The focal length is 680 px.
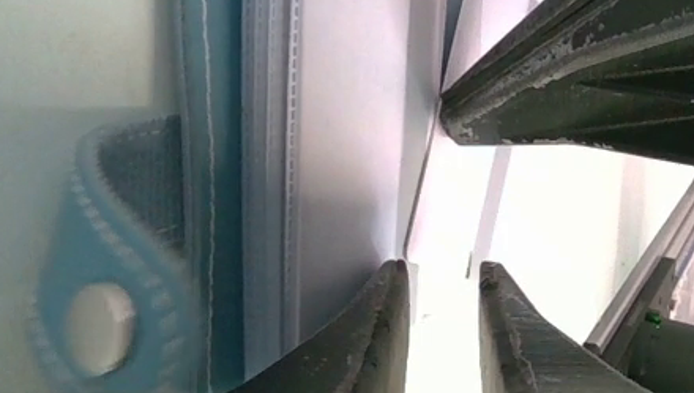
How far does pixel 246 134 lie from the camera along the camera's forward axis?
0.382ft

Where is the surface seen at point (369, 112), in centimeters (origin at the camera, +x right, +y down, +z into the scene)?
(0.5, -1.7, 13.5)

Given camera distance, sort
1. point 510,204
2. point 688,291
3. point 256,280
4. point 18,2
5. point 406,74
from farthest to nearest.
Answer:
point 688,291 > point 510,204 > point 406,74 > point 256,280 > point 18,2

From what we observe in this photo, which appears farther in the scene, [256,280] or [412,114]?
[412,114]

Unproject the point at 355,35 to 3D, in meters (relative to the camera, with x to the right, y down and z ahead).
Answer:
(0.002, -0.030, 0.128)

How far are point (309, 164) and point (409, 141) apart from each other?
3.4 centimetres

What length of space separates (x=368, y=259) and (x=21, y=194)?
6.8 cm

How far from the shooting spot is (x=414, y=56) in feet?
0.476

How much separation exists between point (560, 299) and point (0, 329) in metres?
0.250

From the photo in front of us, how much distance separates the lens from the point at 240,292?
0.399ft

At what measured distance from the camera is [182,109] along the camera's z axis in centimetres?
11.2

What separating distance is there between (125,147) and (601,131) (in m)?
0.100

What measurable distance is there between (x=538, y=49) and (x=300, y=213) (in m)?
0.058

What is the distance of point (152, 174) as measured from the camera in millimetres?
110

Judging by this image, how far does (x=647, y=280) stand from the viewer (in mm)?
448

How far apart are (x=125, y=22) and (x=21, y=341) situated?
4.7 centimetres

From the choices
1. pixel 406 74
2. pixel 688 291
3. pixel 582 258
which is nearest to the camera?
pixel 406 74

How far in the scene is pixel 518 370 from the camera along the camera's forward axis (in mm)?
85

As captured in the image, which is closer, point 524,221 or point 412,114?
point 412,114

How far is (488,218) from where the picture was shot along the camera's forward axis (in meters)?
0.220

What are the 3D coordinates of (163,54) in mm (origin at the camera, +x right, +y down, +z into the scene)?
(-28, -22, 110)

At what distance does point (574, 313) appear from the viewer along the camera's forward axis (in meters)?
0.323
